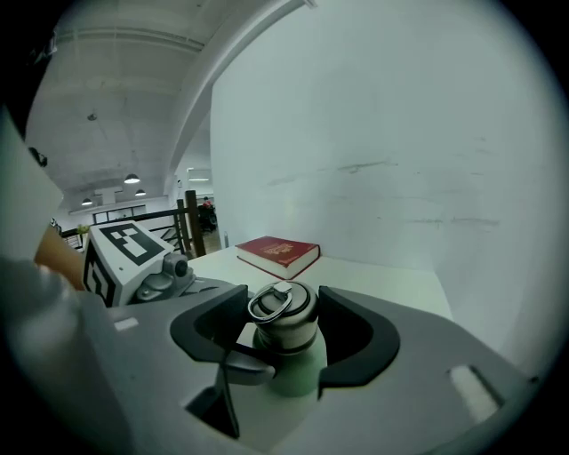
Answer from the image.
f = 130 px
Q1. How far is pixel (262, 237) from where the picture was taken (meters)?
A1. 0.591

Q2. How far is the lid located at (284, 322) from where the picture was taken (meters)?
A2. 0.077

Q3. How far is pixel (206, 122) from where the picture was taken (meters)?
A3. 2.670

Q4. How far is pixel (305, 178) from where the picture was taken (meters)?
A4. 0.451

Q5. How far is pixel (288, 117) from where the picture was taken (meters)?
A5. 0.438

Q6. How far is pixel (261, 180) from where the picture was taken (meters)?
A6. 0.589

